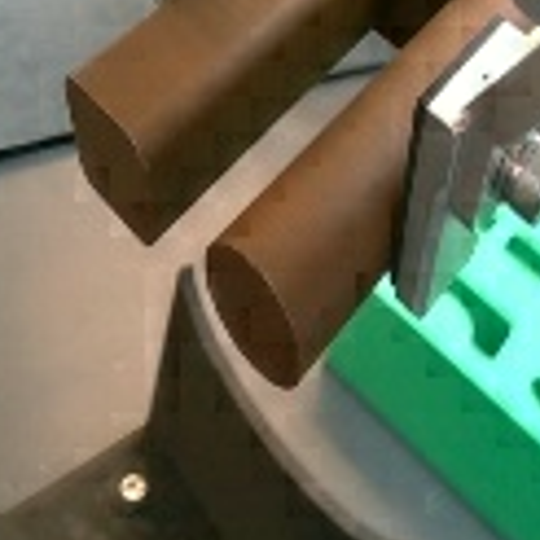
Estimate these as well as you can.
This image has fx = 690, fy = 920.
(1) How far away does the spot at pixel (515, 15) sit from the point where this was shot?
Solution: 0.143 m.
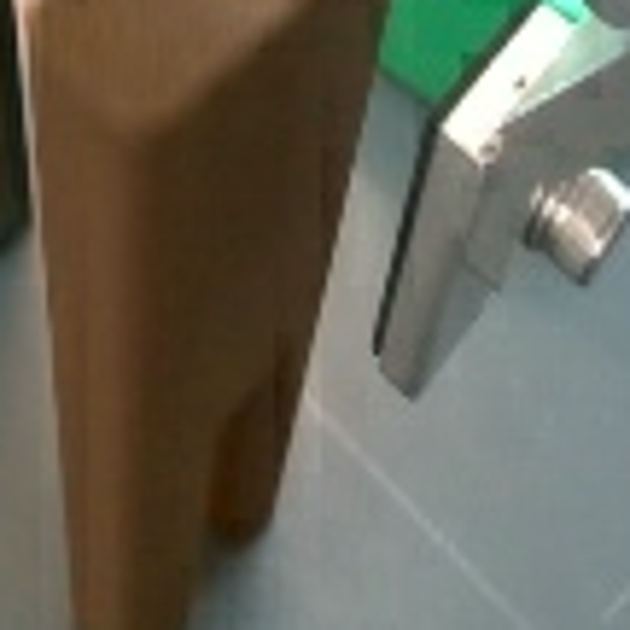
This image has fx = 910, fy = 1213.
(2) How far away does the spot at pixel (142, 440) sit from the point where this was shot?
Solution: 0.147 m.
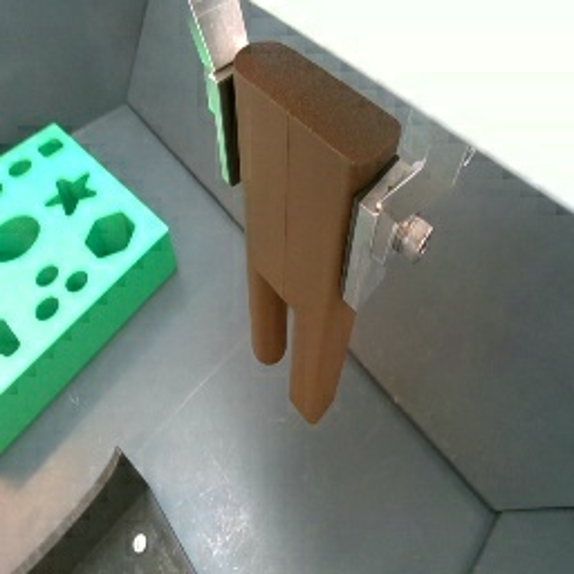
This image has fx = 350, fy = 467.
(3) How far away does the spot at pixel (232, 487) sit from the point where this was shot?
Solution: 0.306 m.
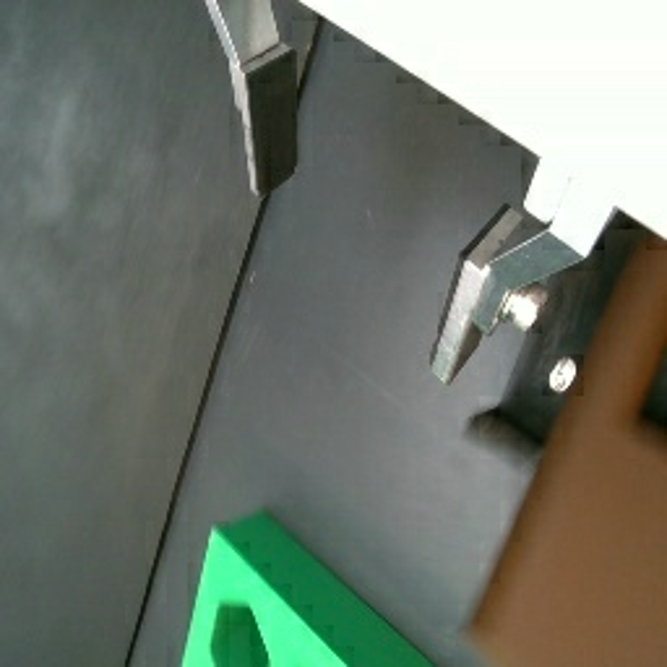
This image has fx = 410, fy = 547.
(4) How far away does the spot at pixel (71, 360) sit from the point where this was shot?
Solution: 0.319 m.
